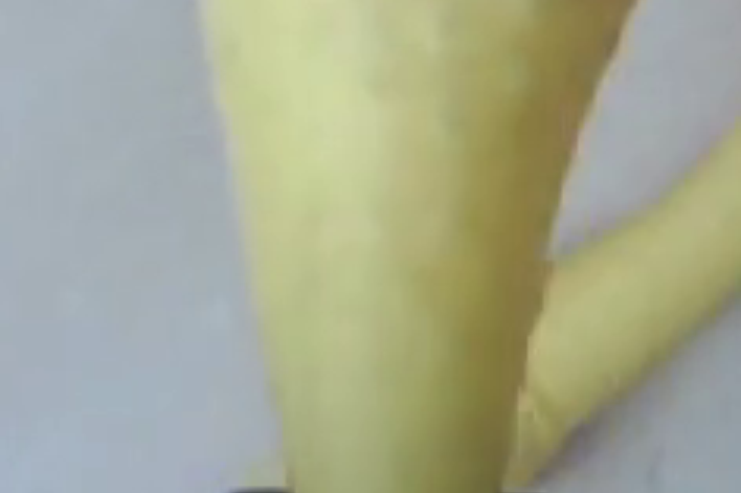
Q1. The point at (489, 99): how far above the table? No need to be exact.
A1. Its height is 0.23 meters.

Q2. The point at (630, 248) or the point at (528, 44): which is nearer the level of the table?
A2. The point at (630, 248) is lower.

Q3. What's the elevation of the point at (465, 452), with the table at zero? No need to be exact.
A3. It's 0.22 meters up.

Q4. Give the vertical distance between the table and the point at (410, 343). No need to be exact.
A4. Its height is 0.22 meters.

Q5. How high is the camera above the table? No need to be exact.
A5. The camera is at 0.33 meters.

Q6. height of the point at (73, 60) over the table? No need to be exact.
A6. Its height is 0.00 meters.

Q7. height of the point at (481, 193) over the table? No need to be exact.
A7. It's 0.22 meters up.

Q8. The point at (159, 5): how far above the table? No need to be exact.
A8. Its height is 0.00 meters.

